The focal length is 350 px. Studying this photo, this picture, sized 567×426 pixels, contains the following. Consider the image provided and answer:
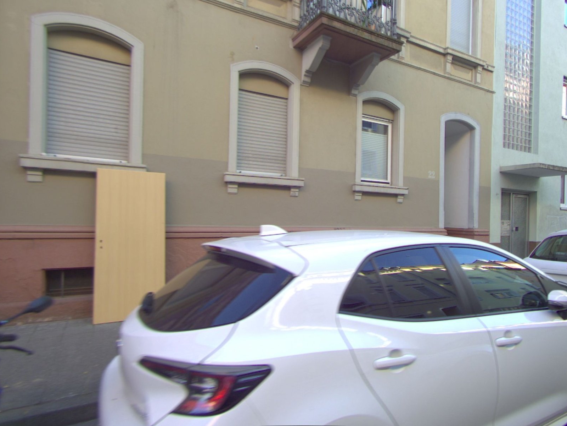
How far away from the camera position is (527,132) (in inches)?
395

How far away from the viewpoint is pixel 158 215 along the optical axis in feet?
16.7

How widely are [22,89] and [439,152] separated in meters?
7.73

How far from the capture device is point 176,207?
5.43 m

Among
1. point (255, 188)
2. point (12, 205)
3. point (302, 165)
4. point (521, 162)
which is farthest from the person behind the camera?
point (521, 162)

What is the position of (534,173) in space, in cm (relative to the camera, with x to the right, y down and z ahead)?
(738, -110, 980)

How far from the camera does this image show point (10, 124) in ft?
14.9

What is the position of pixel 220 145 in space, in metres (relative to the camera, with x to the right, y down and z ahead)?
(-1.01, -1.04, 5.69)

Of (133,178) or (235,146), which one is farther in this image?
(235,146)

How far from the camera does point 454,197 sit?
901 cm

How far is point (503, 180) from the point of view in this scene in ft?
30.3

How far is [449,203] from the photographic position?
914 cm

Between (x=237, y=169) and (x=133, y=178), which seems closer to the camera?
(x=133, y=178)

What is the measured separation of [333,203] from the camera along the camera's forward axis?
668 cm

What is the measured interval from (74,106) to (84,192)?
1.17 m

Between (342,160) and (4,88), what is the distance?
16.7ft

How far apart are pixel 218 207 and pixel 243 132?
1357mm

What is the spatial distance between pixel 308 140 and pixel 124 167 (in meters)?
3.08

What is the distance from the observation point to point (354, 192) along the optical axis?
687cm

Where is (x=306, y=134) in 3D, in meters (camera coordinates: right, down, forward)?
(0.42, -1.39, 6.42)

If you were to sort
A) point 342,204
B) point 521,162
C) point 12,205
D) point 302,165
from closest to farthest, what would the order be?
point 12,205, point 302,165, point 342,204, point 521,162

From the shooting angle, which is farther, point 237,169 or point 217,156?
point 237,169

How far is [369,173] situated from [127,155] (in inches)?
184
